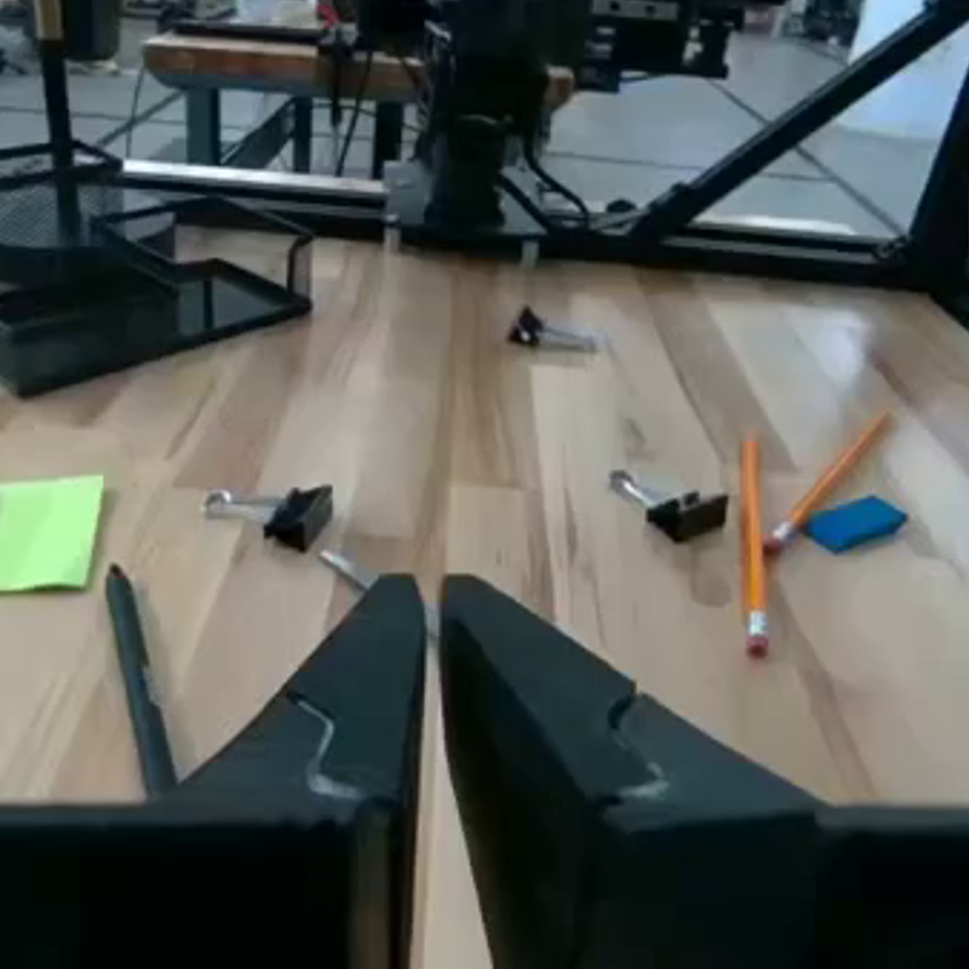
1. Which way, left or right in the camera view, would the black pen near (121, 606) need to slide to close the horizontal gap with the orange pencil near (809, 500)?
right
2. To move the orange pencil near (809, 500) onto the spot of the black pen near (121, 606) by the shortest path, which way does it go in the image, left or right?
left
